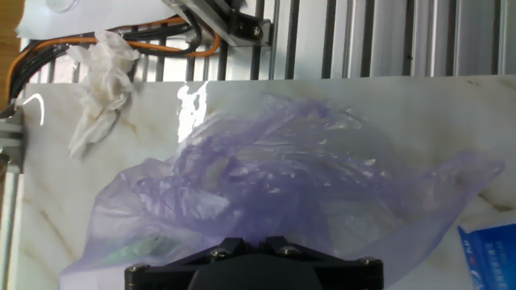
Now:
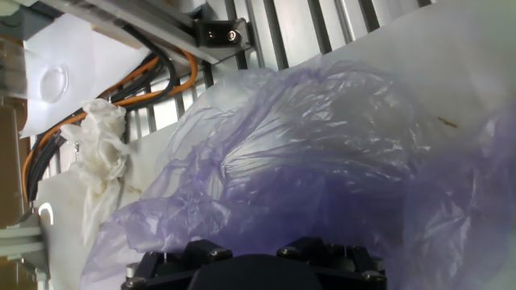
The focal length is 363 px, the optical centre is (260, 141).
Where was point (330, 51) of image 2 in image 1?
[328, 77]
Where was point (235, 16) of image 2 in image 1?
[261, 14]
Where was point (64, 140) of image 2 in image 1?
[64, 54]
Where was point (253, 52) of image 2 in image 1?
[268, 51]
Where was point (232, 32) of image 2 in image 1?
[257, 28]
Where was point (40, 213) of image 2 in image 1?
[25, 112]
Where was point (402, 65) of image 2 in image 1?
[374, 111]
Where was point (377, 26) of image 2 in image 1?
[368, 76]
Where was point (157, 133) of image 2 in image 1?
[163, 84]
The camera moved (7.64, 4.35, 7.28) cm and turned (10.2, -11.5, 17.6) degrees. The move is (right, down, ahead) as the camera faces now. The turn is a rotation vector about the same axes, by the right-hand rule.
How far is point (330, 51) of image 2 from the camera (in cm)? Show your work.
Same point in image 1: (328, 77)
Lens distortion: small
With the camera's turn undone = (328, 77) rotated by (-10.2, 11.5, -17.6) degrees = (390, 110)
Shift in x = 390 - 330 = 60 px
Pixels from centre = 390 - 260 = 130 px
Depth = (focal length × move right - pixels from centre × move ahead) / shift = (363 × 7.64 - 130 × 7.28) / 60 = (2773.32 - 946.4) / 60 = 1826.92 / 60 = 30.4 cm
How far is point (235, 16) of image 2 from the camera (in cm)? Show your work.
Same point in image 1: (261, 14)
Lens distortion: small
With the camera's turn undone = (261, 14) rotated by (-10.2, 11.5, -17.6) degrees = (304, 76)
Shift in x = 304 - 235 = 69 px
Pixels from centre = 304 - 260 = 44 px
Depth = (focal length × move right - pixels from centre × move ahead) / shift = (363 × 7.64 - 44 × 7.28) / 69 = (2773.32 - 320.32) / 69 = 2453 / 69 = 35.6 cm
